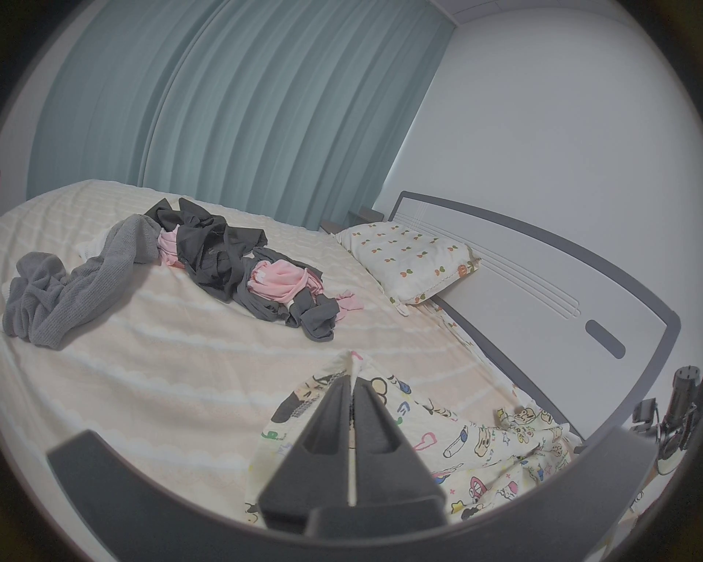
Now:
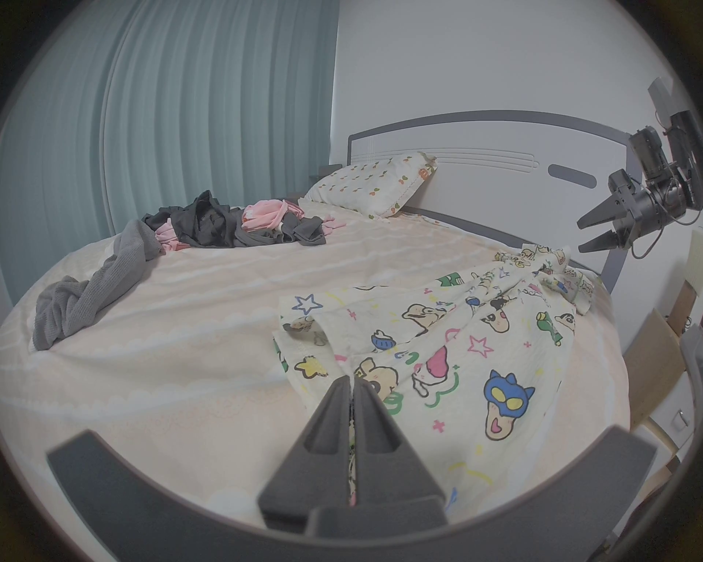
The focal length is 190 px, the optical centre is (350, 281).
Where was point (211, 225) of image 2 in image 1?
[215, 265]
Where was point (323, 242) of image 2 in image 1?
[330, 338]
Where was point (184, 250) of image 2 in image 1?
[180, 272]
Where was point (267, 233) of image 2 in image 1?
[272, 306]
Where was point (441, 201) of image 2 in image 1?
[467, 303]
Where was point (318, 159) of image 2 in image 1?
[364, 199]
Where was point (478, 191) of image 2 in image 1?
[508, 313]
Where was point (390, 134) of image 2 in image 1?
[443, 210]
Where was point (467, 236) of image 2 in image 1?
[479, 366]
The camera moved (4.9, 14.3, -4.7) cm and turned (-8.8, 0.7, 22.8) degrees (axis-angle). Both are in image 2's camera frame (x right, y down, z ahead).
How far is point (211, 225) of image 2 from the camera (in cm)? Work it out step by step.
Match in image 1: (215, 265)
Lens distortion: too large to triangulate
Depth: about 33.4 cm
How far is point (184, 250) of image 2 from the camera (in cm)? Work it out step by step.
Match in image 1: (180, 272)
Lens distortion: too large to triangulate
Depth: about 34.2 cm
